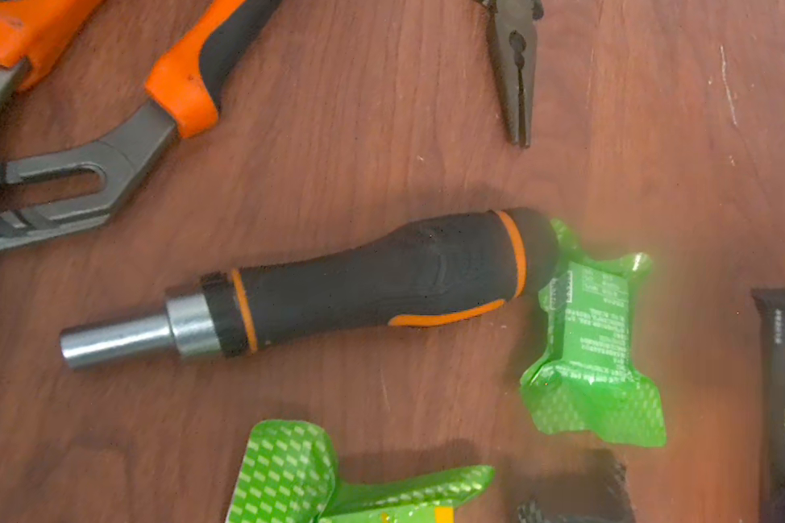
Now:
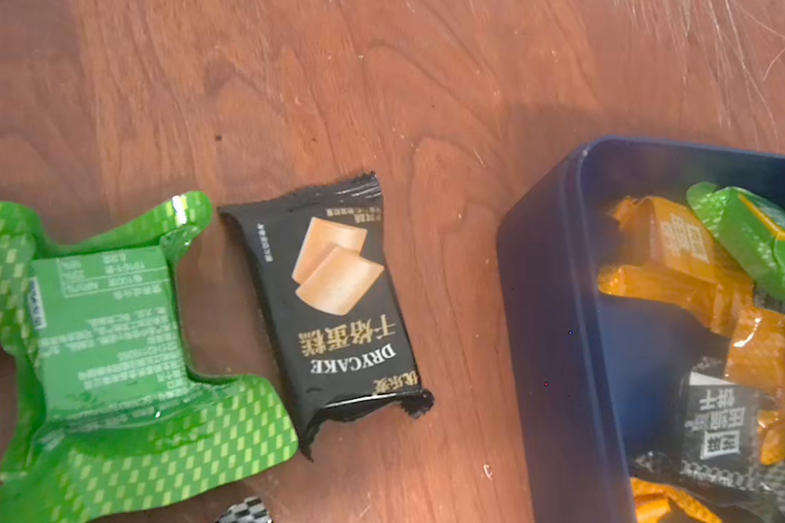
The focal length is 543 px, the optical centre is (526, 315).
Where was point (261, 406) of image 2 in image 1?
[653, 405]
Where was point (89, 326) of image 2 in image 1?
[590, 312]
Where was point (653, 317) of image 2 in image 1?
out of view
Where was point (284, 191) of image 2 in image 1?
[666, 272]
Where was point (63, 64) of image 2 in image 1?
[582, 150]
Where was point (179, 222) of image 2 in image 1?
[633, 268]
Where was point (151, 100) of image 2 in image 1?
[615, 188]
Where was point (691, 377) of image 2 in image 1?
out of view
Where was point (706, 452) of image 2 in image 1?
out of view
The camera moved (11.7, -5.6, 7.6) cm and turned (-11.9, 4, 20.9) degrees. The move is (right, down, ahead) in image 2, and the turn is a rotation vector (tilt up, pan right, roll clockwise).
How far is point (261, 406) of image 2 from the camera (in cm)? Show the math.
In image 1: (653, 405)
Lens distortion: small
With the camera's turn undone = (653, 405) rotated by (11.9, -4, -20.9) degrees = (617, 250)
Parallax in x = 617 − 261 = 356 px
Pixels from centre = 617 − 526 = 91 px
Depth = (focal length × move right − pixels from centre × move ahead) / parallax = (543 × 11.7 − 91 × 7.6) / 356 = (6353.1 − 691.6) / 356 = 5661.5 / 356 = 15.9 cm
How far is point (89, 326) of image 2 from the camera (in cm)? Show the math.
In image 1: (590, 312)
Lens distortion: small
With the camera's turn undone = (590, 312) rotated by (11.9, -4, -20.9) degrees = (528, 184)
Parallax in x = 528 − 89 = 439 px
Pixels from centre = 528 − 526 = 2 px
Depth = (focal length × move right − pixels from centre × move ahead) / parallax = (543 × 11.7 − 2 × 7.6) / 439 = (6353.1 − 15.2) / 439 = 6337.9 / 439 = 14.4 cm
